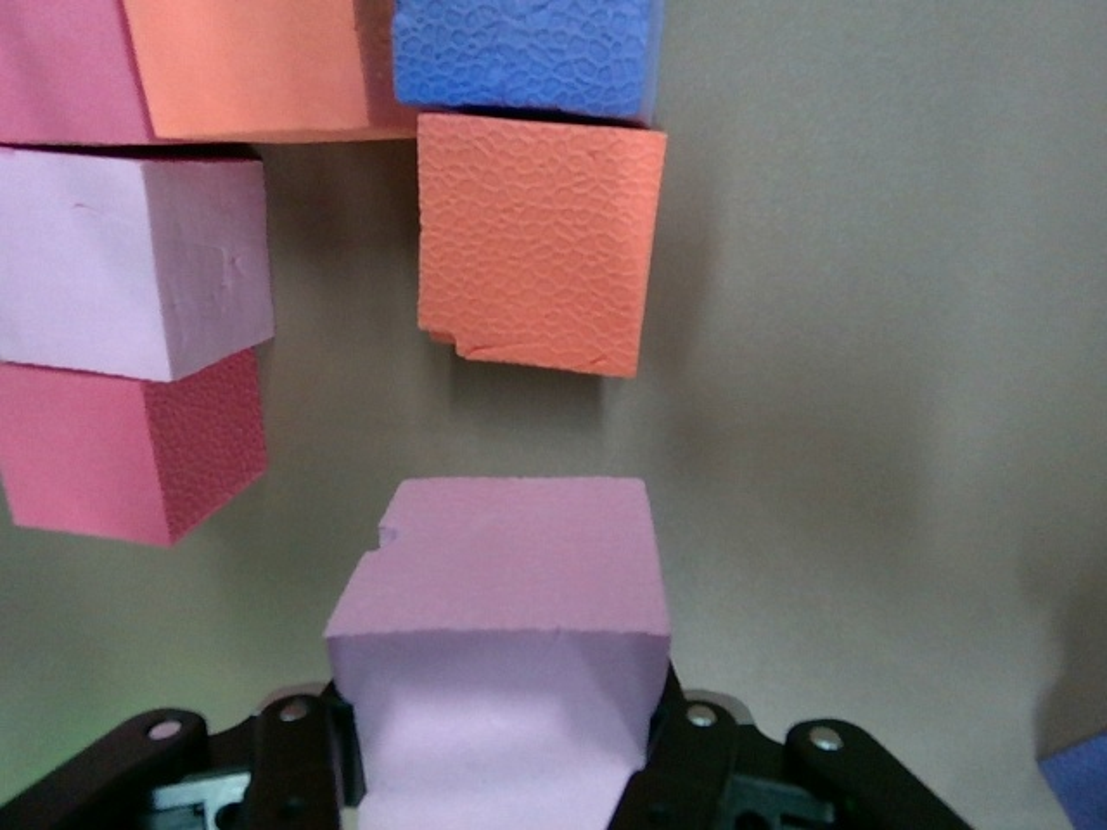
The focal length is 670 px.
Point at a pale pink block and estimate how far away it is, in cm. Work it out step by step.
Position in the image: (497, 640)
Edge pixels: (331, 654), (666, 654)
Size in the image = 666 - 331 = 335 px
Actual size ~ 5.8 cm
Depth = focal length * actual size / size in the image = 670 * 5.8 / 335 = 11.6 cm
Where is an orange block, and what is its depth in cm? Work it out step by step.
Position in the image: (540, 211)
Edge pixels: (519, 362), (543, 123)
Size in the image = sqrt((543 - 519)**2 + (362 - 123)**2) = 240 px
Actual size ~ 5.8 cm
Depth = focal length * actual size / size in the image = 670 * 5.8 / 240 = 16.2 cm
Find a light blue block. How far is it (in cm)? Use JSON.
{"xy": [550, 56], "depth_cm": 14.8}
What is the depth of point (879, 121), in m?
0.195
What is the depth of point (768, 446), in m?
0.237
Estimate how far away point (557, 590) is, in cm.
12.2
